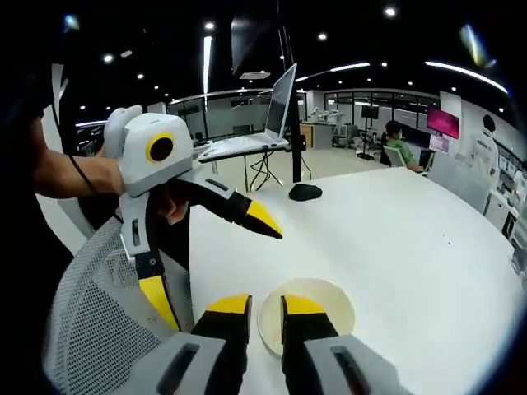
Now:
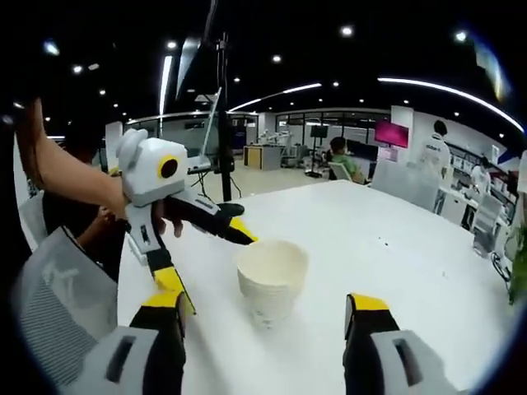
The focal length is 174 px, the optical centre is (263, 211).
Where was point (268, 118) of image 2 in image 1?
[317, 95]
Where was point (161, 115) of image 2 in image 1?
[206, 94]
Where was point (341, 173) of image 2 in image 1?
[396, 158]
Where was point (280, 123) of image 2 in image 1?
[329, 102]
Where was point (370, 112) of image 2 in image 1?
[419, 95]
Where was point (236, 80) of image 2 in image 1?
[282, 58]
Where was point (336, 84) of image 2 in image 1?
[384, 64]
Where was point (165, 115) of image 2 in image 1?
[209, 94]
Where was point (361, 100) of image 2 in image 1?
[410, 83]
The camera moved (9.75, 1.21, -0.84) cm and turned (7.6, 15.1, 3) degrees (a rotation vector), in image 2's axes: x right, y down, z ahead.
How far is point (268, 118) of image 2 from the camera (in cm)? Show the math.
Same point in image 1: (317, 95)
Lens distortion: too large to triangulate
Depth: about 501.2 cm
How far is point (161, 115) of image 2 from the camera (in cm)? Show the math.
Same point in image 1: (206, 94)
Lens distortion: too large to triangulate
Depth: about 451.2 cm
